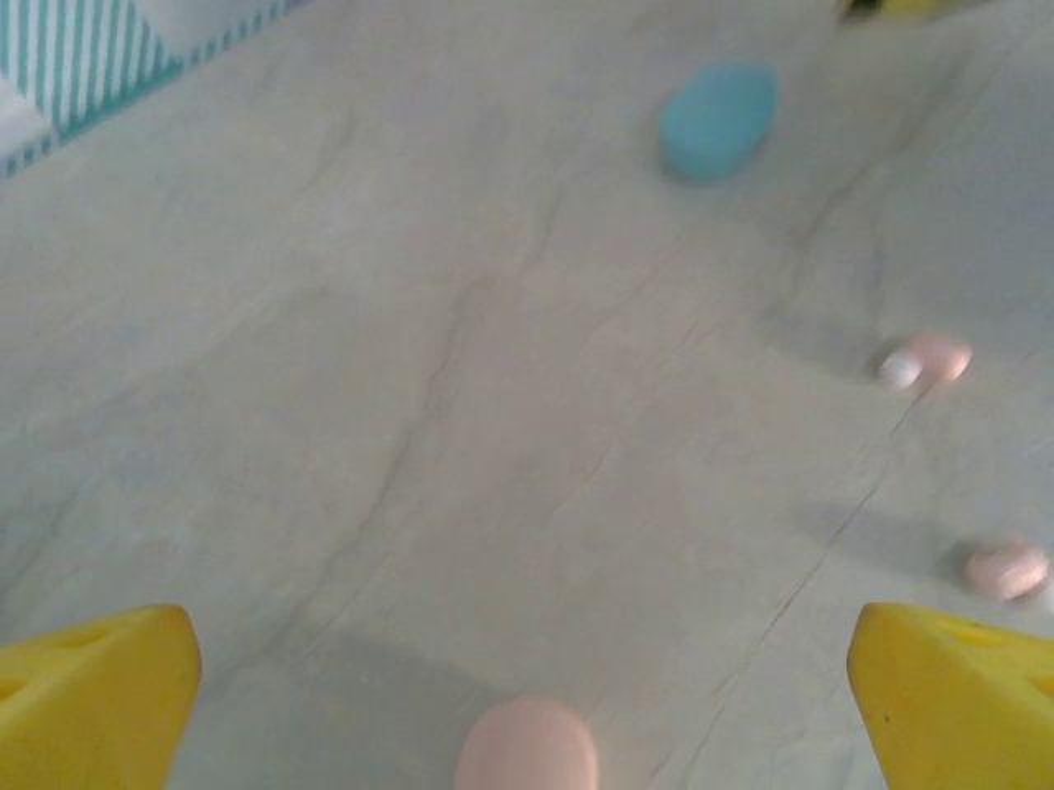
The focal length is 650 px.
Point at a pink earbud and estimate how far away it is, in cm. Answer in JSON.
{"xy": [926, 359], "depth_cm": 23.4}
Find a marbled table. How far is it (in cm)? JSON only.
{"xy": [412, 412], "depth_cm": 27.2}
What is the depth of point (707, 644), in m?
0.214
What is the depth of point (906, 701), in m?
0.081
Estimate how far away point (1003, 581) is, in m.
0.200
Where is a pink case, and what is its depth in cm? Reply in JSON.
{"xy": [527, 749], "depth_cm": 18.8}
